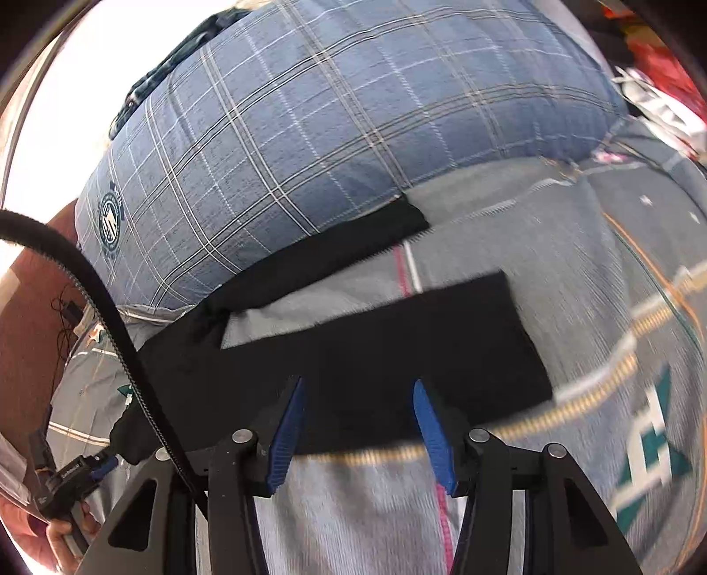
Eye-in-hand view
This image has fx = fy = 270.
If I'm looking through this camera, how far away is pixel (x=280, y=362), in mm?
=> ~225 mm
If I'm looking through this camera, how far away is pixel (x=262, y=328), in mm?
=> ~294 mm
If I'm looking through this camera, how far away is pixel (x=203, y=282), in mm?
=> ~452 mm
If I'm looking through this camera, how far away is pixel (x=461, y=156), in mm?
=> ~313 mm
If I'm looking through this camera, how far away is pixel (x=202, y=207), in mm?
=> ~374 mm
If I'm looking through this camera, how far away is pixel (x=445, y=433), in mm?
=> ~79 mm
